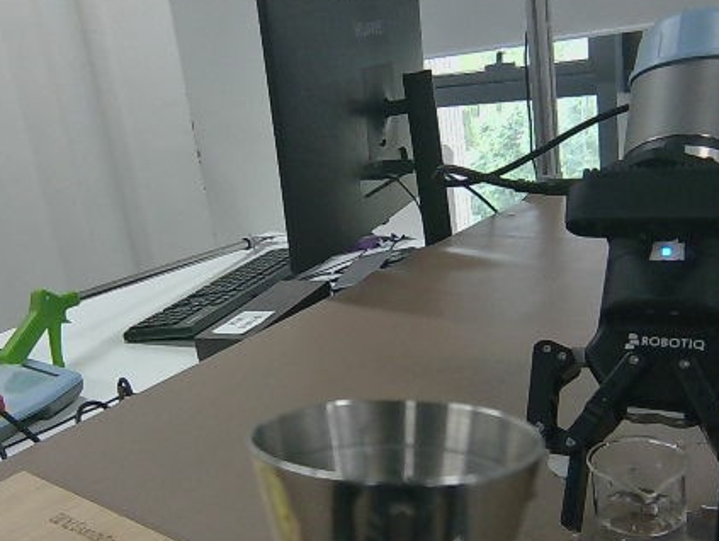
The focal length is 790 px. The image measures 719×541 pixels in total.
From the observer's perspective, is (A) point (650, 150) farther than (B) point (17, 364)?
No

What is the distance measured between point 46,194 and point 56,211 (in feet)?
0.226

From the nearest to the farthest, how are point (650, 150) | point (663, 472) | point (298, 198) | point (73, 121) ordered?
point (663, 472)
point (650, 150)
point (298, 198)
point (73, 121)

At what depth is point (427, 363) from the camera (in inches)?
28.12

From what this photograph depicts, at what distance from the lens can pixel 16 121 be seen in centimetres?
265.8

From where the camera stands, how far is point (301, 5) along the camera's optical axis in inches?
36.74

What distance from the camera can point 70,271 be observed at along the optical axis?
2820 millimetres

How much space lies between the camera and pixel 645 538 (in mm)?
395

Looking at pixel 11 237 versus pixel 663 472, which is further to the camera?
pixel 11 237

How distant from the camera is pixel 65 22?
2444mm

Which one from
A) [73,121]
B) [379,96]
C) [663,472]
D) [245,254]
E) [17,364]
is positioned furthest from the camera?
[73,121]

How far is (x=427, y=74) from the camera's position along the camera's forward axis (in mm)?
1105

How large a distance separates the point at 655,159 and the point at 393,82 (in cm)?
80.1

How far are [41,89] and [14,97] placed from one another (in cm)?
12.4

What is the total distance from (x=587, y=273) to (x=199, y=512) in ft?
1.810

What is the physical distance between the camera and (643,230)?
40.0cm

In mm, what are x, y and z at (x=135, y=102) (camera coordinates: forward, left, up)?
(2460, 698, 521)

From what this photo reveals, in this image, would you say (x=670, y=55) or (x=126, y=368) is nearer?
(x=670, y=55)

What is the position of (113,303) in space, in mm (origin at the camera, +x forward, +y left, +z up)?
(1408, 444, -60)

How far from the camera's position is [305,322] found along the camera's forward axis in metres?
0.868

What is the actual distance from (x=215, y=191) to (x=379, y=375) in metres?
1.843

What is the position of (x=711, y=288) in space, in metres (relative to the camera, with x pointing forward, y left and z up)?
(0.398, -0.174, -0.009)

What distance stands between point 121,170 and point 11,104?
46.0 cm
